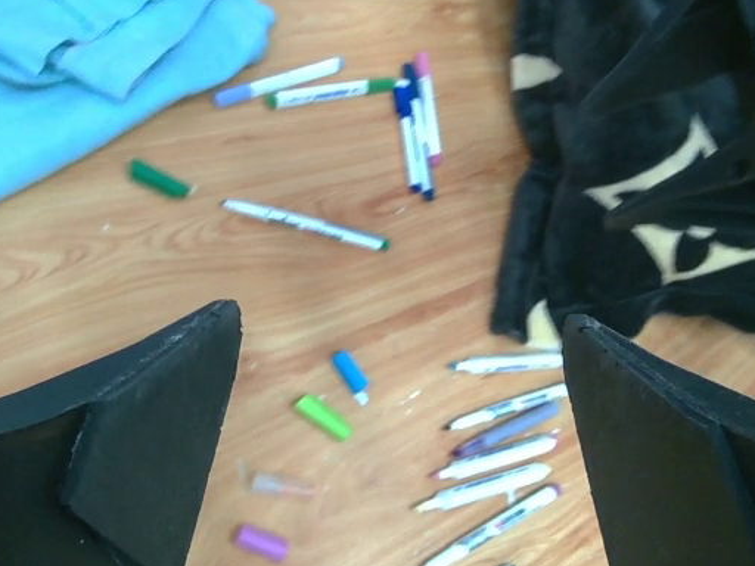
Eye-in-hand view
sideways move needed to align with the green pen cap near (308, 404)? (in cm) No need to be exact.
6 left
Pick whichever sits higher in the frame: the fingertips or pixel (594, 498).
the fingertips
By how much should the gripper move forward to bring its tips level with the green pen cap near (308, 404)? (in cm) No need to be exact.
8
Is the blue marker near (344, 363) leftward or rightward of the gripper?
left
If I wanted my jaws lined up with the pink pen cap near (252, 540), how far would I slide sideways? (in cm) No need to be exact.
9 left
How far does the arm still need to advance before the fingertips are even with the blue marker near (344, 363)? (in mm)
115
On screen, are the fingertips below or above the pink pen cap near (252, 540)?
above
